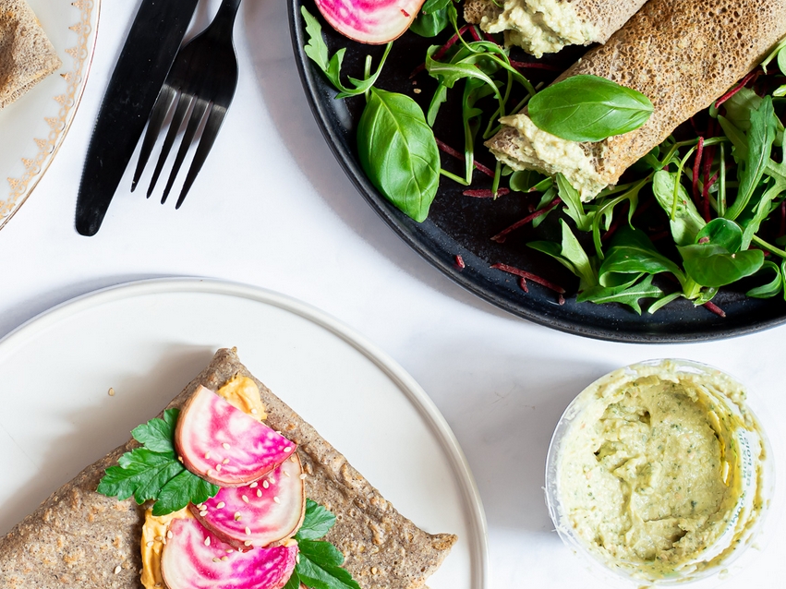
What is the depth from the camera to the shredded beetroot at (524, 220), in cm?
86.3
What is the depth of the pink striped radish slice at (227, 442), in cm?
85.2
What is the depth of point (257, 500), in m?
0.852
